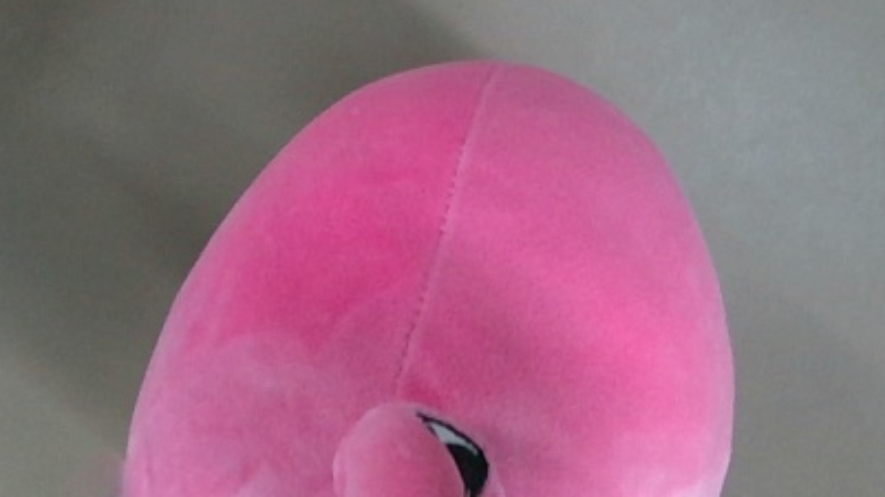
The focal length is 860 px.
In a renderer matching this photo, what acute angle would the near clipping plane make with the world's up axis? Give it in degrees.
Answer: About 75 degrees
